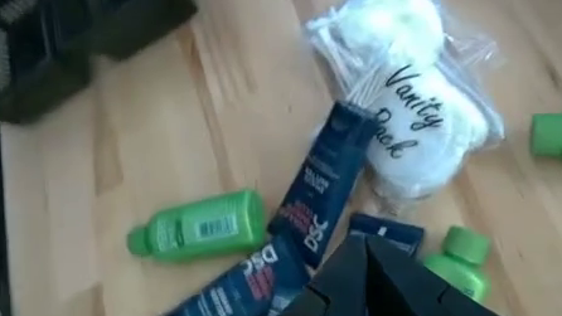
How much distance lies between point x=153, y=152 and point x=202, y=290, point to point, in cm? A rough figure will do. ~13 cm.
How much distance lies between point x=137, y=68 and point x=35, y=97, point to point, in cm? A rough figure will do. ~9 cm.
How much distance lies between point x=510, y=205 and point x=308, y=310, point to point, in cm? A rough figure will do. ~20 cm.
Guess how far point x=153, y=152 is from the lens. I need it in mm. ~341 mm.
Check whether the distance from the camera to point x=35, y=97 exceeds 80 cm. Nope.
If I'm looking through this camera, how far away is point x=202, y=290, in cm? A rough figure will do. ~26 cm.
